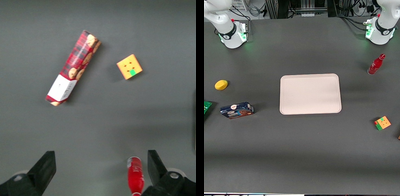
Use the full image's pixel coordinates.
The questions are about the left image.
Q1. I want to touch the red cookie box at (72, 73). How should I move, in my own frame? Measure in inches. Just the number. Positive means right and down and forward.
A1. [-3.9, -3.1, +12.2]

